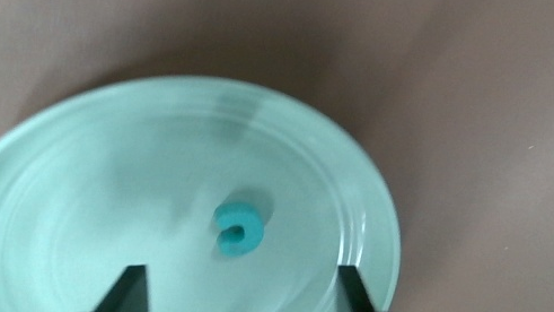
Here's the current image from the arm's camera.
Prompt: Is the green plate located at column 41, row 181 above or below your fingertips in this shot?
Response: above

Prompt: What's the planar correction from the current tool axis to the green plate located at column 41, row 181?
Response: 81 mm to the left, then 36 mm up

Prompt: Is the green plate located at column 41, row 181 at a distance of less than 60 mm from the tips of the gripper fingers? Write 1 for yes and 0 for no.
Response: 0

